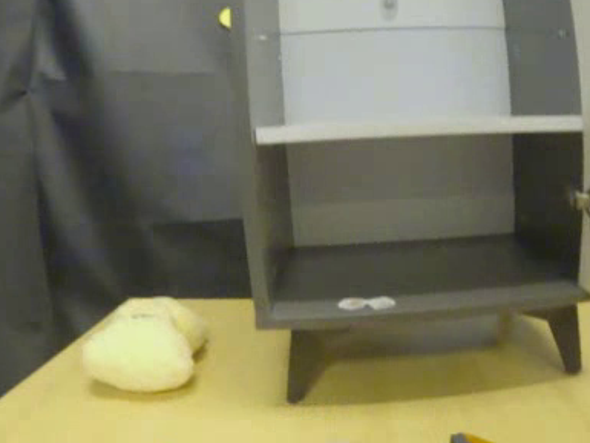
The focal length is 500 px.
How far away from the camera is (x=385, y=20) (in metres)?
0.72

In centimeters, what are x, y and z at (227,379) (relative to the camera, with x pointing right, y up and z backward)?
(-9.4, -24.8, -64.5)

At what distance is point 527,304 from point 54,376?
663mm

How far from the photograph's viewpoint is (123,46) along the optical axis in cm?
107.8

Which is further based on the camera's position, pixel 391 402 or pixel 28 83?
pixel 28 83

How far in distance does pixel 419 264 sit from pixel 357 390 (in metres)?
0.21

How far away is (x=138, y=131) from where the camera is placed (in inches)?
43.26

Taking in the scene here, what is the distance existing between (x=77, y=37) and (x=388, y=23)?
0.80 meters

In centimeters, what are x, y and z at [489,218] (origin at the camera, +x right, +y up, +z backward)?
(32.0, 0.2, -76.7)

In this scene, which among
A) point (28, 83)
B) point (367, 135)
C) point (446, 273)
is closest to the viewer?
point (367, 135)

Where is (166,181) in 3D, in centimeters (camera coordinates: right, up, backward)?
(-30.2, 10.3, -112.1)

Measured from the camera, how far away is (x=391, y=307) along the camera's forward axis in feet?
1.75

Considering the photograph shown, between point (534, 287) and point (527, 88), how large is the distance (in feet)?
1.07

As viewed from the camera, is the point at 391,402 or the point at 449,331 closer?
the point at 391,402

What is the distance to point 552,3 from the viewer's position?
19.38 inches

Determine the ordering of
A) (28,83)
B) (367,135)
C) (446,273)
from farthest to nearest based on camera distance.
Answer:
(28,83) → (446,273) → (367,135)

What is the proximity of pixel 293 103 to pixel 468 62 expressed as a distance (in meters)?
0.30

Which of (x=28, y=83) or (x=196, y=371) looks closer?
(x=196, y=371)

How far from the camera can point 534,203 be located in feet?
2.14

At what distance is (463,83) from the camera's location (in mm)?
730

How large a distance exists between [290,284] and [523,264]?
312mm

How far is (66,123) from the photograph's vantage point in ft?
3.58

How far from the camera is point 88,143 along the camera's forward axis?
110.1 centimetres
